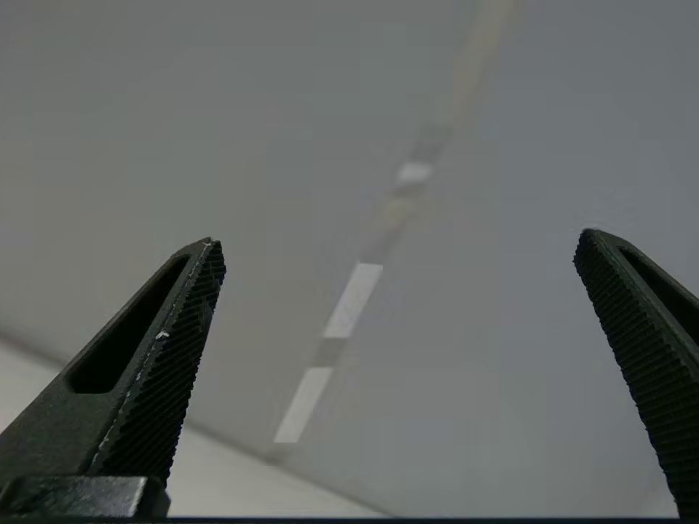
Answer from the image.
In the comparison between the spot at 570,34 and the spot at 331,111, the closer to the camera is the spot at 570,34.
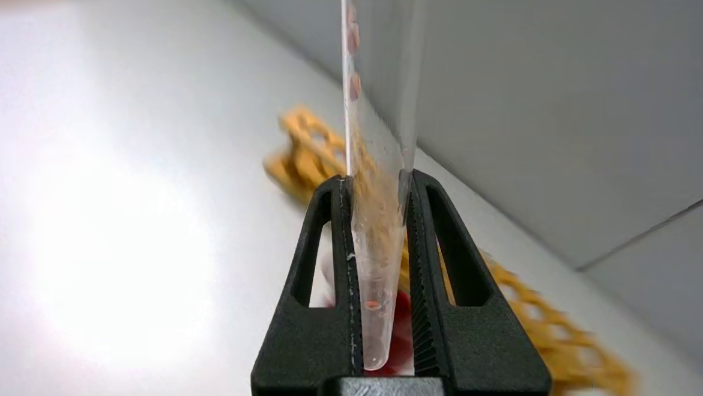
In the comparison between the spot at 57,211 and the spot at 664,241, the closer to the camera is the spot at 57,211.
